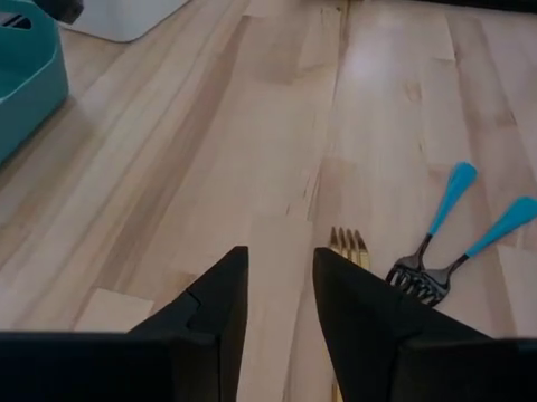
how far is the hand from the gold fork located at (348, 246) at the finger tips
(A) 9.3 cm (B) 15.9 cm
B
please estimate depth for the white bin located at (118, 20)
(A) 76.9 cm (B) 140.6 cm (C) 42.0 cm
C
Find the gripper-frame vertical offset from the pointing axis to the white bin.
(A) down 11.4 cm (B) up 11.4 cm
B
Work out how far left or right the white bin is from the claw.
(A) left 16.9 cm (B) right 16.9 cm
A
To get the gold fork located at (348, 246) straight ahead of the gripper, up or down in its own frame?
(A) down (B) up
A
